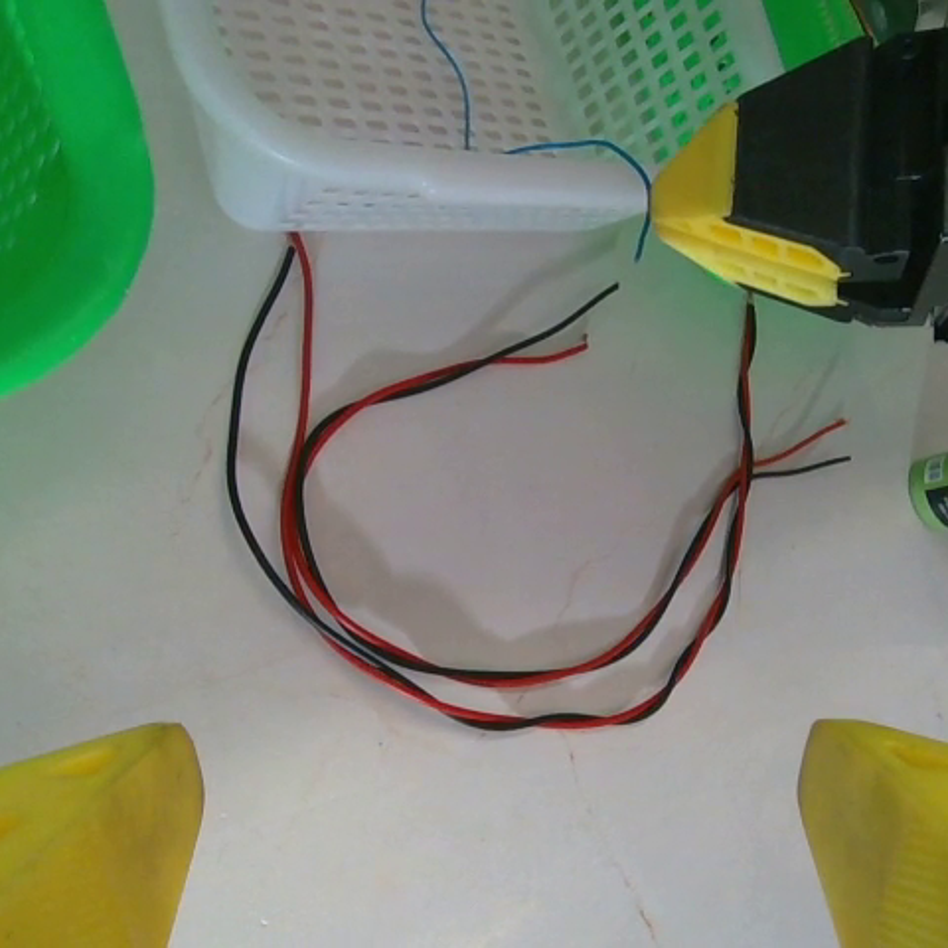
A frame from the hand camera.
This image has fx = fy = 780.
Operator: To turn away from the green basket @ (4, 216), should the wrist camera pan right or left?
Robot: Right
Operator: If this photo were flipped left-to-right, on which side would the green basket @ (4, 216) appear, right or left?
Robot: Right
